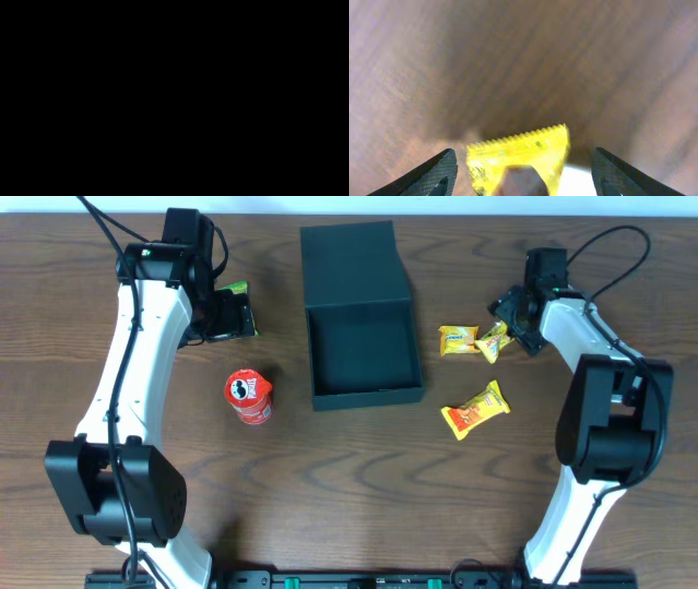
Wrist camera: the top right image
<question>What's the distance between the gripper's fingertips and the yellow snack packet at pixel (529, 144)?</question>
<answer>0.4 inches</answer>
